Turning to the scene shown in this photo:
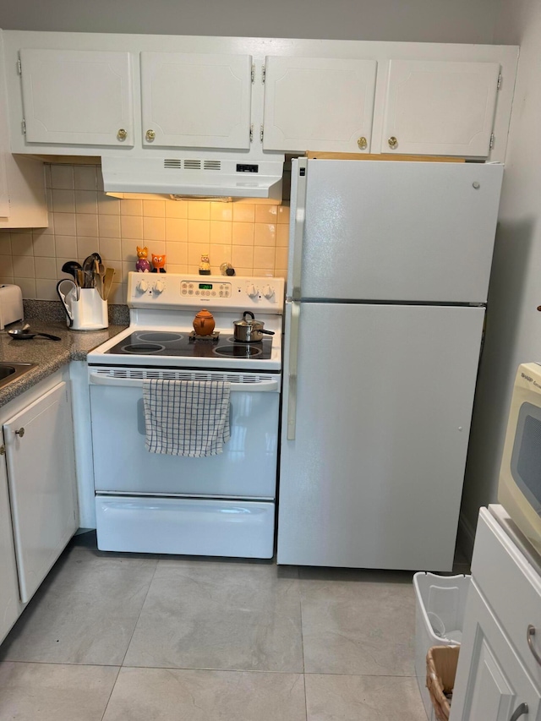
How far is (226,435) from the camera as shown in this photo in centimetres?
207

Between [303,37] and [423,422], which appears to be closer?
[423,422]

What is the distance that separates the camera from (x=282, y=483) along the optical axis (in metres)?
2.08

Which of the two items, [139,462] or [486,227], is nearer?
[486,227]

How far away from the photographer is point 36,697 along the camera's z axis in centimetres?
158

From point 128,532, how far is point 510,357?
1730 millimetres

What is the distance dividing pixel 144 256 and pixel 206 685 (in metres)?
1.86

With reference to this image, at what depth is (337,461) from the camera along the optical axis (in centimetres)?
204

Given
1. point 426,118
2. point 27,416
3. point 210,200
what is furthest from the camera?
point 210,200

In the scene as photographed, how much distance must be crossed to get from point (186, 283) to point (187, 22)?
1.16 m

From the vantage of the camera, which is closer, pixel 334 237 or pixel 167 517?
pixel 334 237

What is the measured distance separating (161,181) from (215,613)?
69.0 inches

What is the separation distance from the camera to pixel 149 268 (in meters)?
2.59

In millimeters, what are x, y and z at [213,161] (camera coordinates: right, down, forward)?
(-241, -842, 2195)

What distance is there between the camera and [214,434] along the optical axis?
2.05 meters

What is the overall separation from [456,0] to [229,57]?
3.55 ft

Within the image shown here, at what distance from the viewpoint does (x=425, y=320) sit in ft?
6.24

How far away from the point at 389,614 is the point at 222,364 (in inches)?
45.7

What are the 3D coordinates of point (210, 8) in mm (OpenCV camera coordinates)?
(-271, -1580, 2330)

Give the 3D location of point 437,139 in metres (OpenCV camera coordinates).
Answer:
(0.68, -0.90, 2.12)

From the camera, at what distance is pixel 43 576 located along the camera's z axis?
6.32 feet

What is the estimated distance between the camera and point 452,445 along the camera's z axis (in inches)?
79.4

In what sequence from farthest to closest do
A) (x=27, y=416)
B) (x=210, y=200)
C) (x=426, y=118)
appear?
(x=210, y=200) → (x=426, y=118) → (x=27, y=416)
